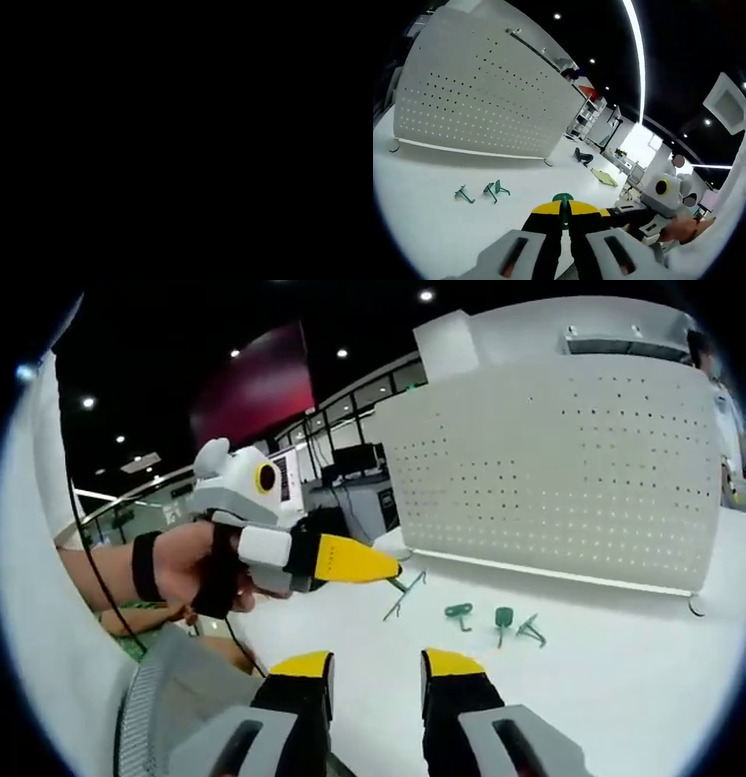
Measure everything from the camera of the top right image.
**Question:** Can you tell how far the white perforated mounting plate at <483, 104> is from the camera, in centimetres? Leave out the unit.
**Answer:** 28.1

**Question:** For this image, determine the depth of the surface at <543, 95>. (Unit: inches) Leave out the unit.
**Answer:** 16.1

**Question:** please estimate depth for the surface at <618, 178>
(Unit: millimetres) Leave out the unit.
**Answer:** 1220

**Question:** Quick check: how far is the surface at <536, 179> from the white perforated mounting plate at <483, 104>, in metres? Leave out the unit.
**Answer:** 0.318

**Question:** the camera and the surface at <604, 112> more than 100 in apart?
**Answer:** yes

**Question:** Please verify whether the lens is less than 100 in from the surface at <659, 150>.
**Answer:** no

